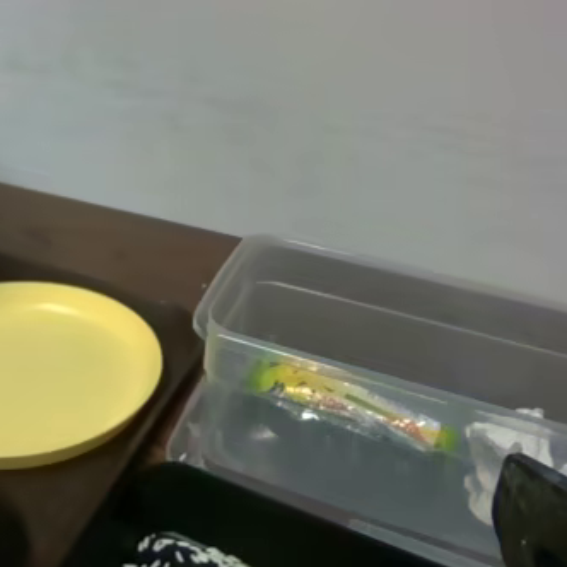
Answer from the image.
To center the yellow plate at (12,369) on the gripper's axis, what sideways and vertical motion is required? 13.5 centimetres left, 12.4 centimetres down.
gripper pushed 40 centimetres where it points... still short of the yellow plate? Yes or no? No.
